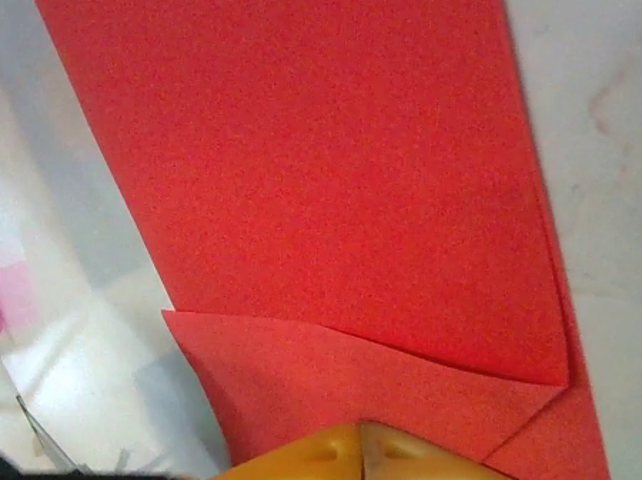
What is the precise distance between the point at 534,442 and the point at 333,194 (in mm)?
40

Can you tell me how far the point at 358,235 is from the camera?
7.4 cm

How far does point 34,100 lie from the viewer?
0.16 metres

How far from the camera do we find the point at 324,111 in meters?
0.07

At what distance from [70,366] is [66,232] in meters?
0.14

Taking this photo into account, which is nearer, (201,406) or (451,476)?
(451,476)

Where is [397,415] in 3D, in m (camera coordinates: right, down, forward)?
(0.012, 0.026, 0.083)

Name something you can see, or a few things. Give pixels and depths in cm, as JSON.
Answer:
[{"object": "long flat panel", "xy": [303, 124], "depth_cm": 7.3}]

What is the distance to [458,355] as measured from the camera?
0.07 metres

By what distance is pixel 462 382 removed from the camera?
6.9cm

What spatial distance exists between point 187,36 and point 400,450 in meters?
0.07

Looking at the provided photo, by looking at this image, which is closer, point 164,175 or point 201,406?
point 164,175

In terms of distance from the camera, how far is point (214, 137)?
9.0 cm

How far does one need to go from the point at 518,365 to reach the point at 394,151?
0.092 feet

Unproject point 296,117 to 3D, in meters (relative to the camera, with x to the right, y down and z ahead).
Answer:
(-0.003, -0.016, 0.074)

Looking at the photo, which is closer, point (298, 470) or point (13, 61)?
point (298, 470)

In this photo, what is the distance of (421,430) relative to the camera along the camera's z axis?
8.1 centimetres

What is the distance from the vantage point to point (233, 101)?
82 mm
